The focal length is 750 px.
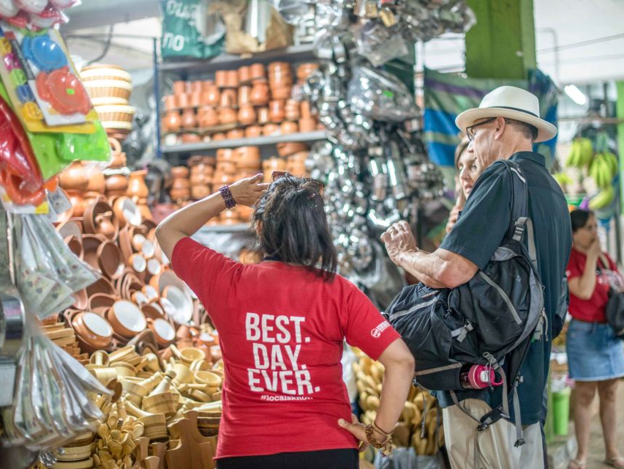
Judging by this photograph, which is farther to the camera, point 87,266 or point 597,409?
point 597,409

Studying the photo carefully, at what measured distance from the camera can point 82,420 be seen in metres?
1.94

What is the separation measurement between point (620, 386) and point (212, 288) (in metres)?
7.20

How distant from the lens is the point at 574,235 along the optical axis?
461cm

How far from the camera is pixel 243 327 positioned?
78.8 inches

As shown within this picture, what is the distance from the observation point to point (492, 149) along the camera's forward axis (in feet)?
8.89

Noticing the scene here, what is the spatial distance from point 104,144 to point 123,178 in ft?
9.79

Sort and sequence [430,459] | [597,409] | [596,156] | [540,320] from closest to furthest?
[540,320] < [430,459] < [597,409] < [596,156]

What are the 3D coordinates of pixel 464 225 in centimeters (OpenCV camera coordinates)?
(49, -3, 239)

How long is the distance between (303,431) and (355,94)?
3.44 m

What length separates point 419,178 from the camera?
5.19 meters

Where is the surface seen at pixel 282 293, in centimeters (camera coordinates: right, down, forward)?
(-8, 15, 197)

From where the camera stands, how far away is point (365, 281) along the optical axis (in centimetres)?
539

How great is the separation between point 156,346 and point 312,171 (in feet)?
6.72

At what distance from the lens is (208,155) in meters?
7.24

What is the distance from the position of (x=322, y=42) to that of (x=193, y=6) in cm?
227

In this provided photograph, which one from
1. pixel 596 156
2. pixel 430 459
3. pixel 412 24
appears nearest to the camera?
pixel 430 459

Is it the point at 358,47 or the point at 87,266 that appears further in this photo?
the point at 358,47

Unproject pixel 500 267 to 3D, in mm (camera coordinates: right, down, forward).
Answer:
(602, 104, 2397)

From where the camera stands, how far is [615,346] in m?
4.72

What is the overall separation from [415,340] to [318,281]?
0.59 metres

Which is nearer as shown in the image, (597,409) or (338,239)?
(338,239)

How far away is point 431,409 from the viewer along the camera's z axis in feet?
13.1
